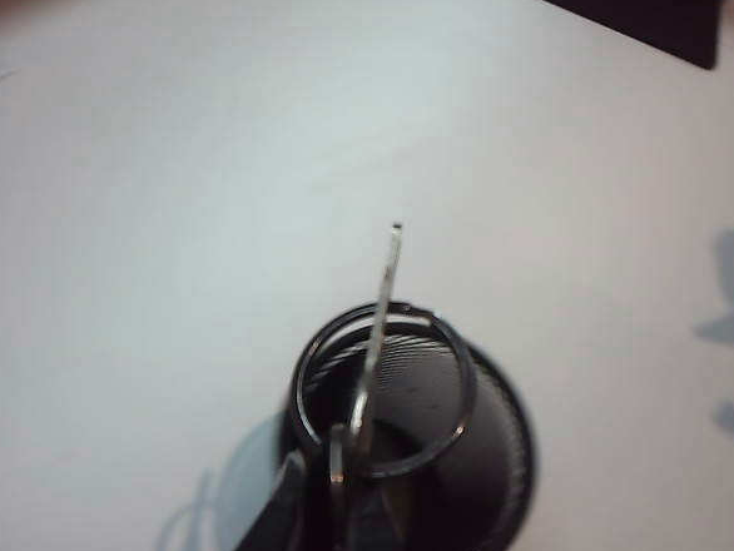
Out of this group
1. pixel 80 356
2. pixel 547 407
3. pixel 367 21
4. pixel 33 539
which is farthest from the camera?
pixel 367 21

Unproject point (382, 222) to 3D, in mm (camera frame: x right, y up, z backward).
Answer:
(10, 35, -370)

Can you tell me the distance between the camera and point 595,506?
0.291 m

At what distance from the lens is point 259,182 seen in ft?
1.211

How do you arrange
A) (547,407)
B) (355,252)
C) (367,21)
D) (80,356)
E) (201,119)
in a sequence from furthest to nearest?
(367,21), (201,119), (355,252), (547,407), (80,356)

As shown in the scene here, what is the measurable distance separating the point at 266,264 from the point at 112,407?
0.361 ft

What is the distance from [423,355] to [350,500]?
13.2 cm

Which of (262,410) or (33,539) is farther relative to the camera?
(262,410)

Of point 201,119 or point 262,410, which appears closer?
point 262,410

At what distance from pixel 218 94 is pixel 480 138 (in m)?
0.196

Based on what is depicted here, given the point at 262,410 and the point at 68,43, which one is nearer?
the point at 262,410

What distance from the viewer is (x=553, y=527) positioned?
0.282 m

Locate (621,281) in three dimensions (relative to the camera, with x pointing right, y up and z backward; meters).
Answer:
(0.172, -0.004, -0.380)

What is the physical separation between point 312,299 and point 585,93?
0.327 m

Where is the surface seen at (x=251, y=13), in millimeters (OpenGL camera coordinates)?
(-94, 213, -464)

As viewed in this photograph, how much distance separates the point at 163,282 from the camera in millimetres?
317

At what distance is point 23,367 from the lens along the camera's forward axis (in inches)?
10.99

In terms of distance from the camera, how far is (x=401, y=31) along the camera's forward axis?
0.490m

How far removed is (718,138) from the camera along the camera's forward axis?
0.493 m

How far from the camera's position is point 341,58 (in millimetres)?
455

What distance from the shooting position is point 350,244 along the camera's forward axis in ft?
1.165

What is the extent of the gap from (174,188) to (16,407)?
149mm

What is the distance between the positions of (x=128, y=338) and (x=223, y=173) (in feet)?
0.409
